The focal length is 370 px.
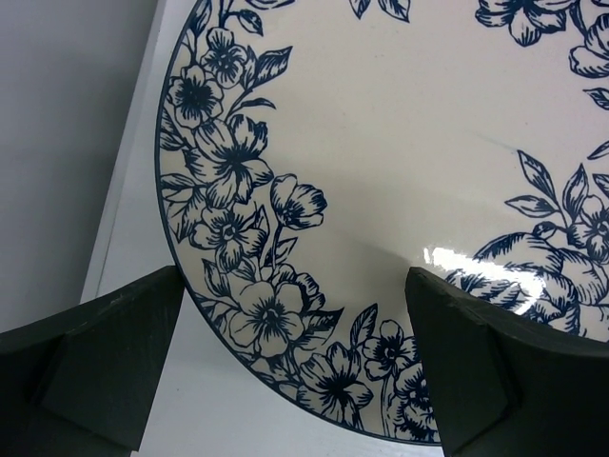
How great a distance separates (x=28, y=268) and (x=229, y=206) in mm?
184

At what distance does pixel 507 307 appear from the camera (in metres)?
0.153

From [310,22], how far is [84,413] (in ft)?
0.503

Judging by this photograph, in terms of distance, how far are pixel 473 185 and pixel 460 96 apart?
37 mm

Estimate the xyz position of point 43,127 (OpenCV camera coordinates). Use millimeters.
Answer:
(-164, -66, 228)

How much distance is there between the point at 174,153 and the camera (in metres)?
0.144

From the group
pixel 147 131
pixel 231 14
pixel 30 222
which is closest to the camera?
pixel 231 14

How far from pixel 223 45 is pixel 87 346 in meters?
0.118

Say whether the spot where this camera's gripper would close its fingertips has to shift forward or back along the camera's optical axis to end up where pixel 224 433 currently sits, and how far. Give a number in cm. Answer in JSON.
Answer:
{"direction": "forward", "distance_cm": 3.9}

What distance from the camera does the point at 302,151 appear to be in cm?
15.6

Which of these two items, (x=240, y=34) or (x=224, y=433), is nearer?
(x=240, y=34)

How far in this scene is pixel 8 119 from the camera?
210 millimetres

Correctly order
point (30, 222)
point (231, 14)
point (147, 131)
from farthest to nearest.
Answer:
point (30, 222), point (147, 131), point (231, 14)

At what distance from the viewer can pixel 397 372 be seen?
0.502 feet

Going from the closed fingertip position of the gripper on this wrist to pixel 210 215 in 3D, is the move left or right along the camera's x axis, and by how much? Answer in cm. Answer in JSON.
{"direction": "left", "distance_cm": 3.3}

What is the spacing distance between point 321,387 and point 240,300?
4.7 cm

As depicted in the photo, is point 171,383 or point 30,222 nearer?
point 171,383

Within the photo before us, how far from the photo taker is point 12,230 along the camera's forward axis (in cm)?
23.3

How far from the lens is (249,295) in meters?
0.152

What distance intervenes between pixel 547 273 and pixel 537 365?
0.106m

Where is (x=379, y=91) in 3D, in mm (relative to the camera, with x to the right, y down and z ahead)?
(30, -59, 155)

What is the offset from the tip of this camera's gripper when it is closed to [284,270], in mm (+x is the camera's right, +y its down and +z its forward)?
(-4, -1, 7)

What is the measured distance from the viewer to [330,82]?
154 millimetres

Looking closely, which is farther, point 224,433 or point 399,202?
point 224,433

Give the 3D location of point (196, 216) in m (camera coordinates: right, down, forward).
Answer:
(-0.044, -0.007, 0.148)

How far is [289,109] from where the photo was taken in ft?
0.506

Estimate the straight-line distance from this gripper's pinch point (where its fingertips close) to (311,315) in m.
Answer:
0.021
